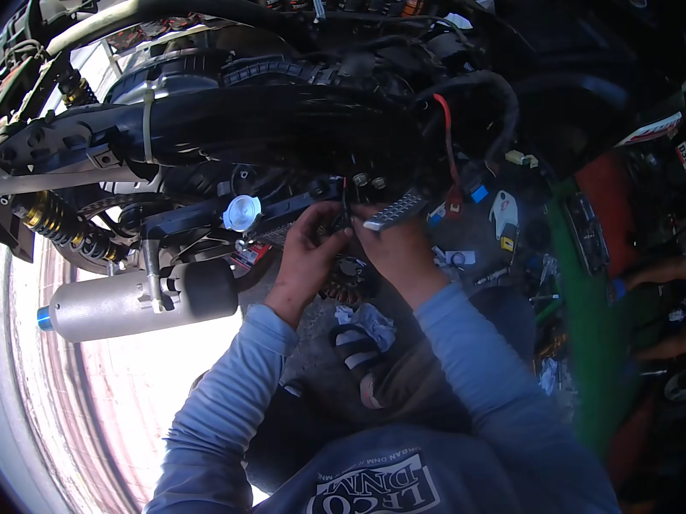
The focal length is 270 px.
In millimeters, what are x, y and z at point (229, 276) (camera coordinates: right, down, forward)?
(-197, 35, 427)

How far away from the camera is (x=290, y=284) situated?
0.311 metres

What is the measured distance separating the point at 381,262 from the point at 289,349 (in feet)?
0.521

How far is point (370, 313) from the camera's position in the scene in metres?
0.726

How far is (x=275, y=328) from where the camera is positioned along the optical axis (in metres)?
0.291

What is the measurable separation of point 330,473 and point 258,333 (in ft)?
0.596

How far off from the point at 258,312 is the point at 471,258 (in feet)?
2.245

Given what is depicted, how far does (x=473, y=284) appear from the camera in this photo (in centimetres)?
74.4

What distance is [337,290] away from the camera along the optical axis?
0.424 m

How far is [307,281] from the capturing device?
314 millimetres

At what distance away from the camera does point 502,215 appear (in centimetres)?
77.3

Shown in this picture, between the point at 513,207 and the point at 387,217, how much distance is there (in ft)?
2.656

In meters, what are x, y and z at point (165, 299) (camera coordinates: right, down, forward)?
(-0.278, 0.068, 0.342)

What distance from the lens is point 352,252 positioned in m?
0.395

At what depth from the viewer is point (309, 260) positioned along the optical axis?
0.316 metres

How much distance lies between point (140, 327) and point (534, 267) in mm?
1089

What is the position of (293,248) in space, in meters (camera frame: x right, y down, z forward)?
(-0.061, -0.011, 0.323)
